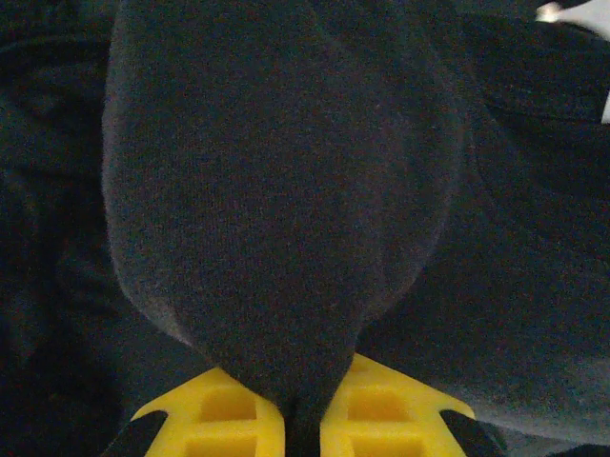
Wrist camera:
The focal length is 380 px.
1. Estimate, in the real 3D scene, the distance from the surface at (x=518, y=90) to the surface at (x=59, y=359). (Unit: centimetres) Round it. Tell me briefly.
About 26 cm.
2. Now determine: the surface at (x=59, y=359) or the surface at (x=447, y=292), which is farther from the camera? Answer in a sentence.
The more distant is the surface at (x=59, y=359).
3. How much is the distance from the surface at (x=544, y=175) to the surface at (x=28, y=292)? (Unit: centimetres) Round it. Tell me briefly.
Around 24 cm, point to point.
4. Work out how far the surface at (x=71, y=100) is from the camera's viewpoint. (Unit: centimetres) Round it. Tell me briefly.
18 cm.
